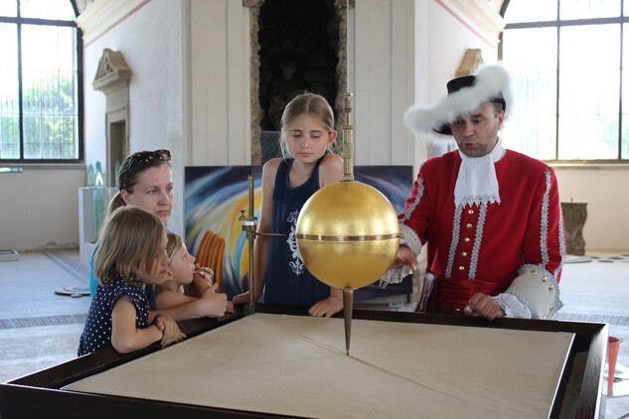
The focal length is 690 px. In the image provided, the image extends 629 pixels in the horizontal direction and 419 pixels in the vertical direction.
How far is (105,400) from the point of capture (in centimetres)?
129

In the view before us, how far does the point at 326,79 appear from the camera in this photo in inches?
353

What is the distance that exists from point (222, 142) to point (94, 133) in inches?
225

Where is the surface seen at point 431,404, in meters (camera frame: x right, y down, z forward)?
(0.22, 0.37, 1.32)

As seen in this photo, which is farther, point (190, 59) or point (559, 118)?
point (559, 118)

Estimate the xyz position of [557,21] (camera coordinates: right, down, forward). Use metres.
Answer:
(4.72, -3.65, 13.32)

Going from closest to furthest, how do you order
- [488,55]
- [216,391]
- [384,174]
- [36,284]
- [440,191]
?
[216,391], [440,191], [384,174], [36,284], [488,55]

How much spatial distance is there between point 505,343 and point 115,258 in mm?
1099

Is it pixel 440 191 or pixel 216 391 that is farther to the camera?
pixel 440 191

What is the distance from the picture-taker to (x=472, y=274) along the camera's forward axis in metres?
2.50

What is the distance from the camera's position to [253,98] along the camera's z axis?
23.7 ft

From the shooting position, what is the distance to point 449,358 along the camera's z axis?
1642mm

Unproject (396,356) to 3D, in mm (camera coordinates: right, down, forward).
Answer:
(199, 355, 1653)

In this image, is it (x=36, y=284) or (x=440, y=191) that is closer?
(x=440, y=191)

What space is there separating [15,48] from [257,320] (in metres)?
12.1

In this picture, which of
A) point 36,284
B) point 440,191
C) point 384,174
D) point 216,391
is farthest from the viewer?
point 36,284

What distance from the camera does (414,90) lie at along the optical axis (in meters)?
7.00

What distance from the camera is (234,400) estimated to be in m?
1.32

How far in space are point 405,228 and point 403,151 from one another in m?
4.61

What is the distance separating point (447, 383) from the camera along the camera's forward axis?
1450 mm

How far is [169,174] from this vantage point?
2.61 metres

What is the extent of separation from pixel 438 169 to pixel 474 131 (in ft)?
0.79

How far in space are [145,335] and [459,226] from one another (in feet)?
4.28
